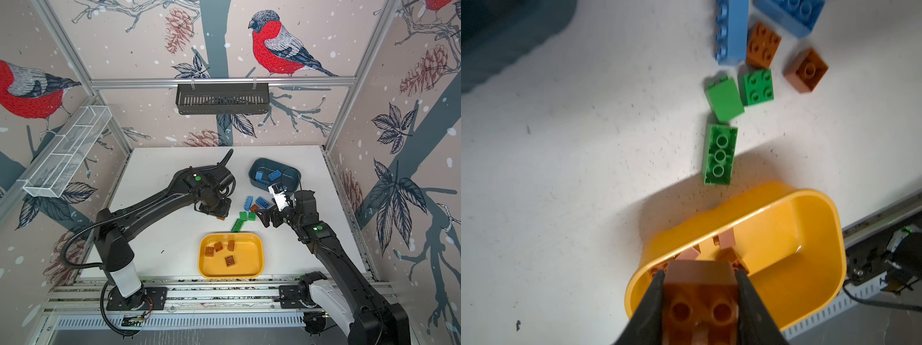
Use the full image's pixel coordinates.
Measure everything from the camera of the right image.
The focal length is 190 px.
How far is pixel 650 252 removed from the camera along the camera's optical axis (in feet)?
0.699

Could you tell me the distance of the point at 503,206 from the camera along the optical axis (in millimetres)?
221

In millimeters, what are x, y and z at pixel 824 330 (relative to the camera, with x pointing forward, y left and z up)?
(350, -243, -269)

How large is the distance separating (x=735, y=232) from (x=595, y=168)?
193 mm

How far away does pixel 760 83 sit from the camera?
0.206 metres

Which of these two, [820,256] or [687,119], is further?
[820,256]

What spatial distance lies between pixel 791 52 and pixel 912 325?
562 mm

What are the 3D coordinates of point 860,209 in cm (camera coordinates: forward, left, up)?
(29.6, -26.6, -5.4)

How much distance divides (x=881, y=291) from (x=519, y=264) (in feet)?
1.873

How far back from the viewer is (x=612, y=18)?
0.189 metres

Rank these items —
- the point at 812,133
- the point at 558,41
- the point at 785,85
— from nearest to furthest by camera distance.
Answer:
the point at 558,41
the point at 785,85
the point at 812,133

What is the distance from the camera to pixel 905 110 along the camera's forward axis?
10.33 inches

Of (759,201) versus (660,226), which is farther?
(660,226)

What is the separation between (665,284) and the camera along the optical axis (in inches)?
3.13

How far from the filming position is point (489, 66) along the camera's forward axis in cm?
16.2

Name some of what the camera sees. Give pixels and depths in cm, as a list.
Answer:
- glossy held brown brick (700, 298): 7.8 cm

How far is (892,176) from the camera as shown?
0.288 metres

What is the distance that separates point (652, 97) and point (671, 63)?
0.128 feet
